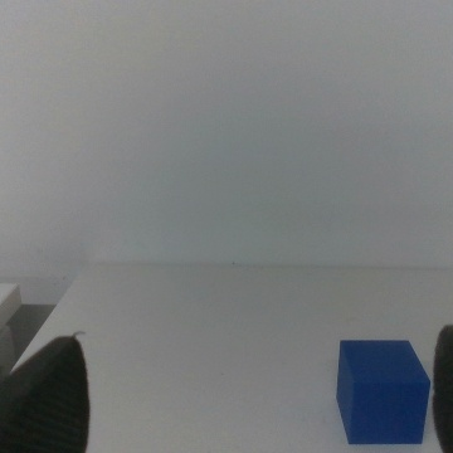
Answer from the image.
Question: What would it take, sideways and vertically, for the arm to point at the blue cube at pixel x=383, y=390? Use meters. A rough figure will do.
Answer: right: 0.09 m and down: 0.16 m

